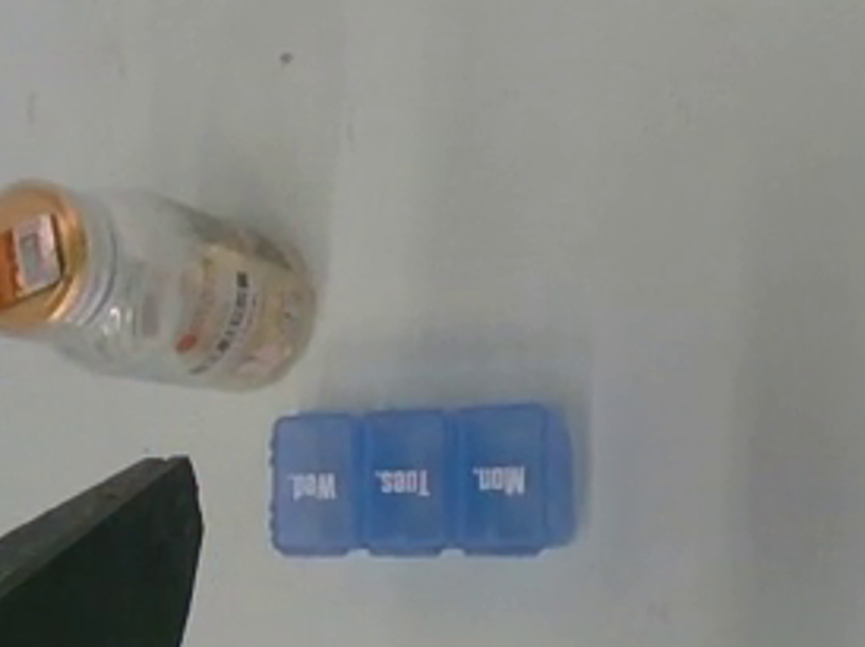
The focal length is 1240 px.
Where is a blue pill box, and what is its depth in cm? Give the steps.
Position in the image: (402, 478)
Endpoints: (423, 411), (423, 553)
Size in pixels = 553 − 411 = 142 px
True size ≈ 3.8 cm
Distance from the camera = focal length × true size ÷ size in pixels = 1240 × 3.8 ÷ 142 = 33.2 cm
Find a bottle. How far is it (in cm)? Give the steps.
Position in the image: (149, 288)
Endpoints: (105, 370), (171, 202)
Size in pixels = √((171 − 105)² + (370 − 202)²) = 180 px
True size ≈ 4.7 cm
Distance from the camera = focal length × true size ÷ size in pixels = 1240 × 4.7 ÷ 180 = 32.4 cm
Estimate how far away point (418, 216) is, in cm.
36.7
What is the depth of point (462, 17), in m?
0.368
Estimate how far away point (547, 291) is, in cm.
34.9
